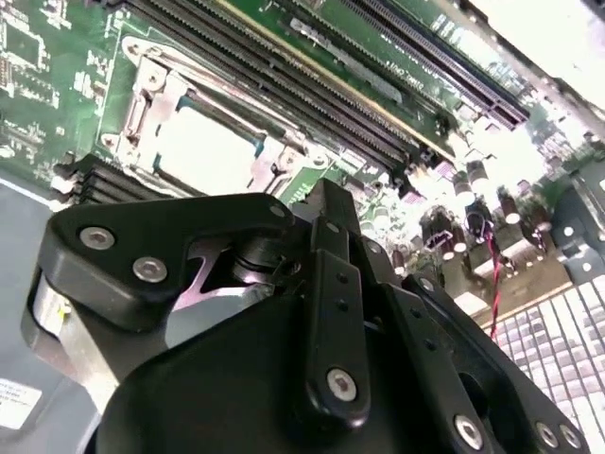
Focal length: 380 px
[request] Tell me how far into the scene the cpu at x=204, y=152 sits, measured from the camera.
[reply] 0.180 meters.
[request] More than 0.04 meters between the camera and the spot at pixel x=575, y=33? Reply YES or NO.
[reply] YES.
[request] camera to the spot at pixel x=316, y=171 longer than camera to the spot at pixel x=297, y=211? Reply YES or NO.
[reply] YES.
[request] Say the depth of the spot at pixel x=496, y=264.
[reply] 0.172 meters.
